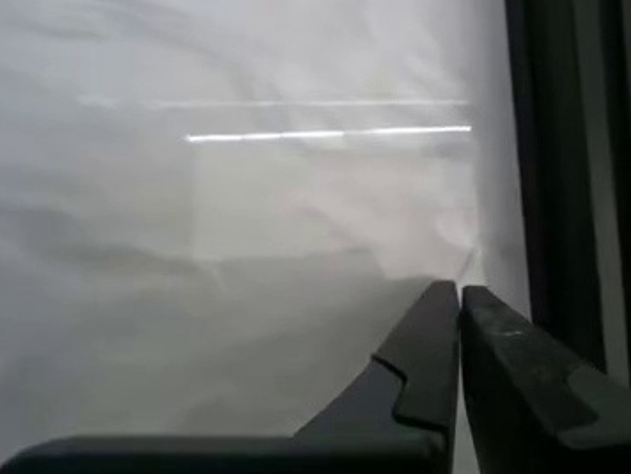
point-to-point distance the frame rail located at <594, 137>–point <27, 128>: 9.5cm
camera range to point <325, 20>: 10.0cm
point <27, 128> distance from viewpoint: 8.7cm
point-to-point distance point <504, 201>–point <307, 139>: 4.3cm
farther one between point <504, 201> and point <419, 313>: Point <504, 201>
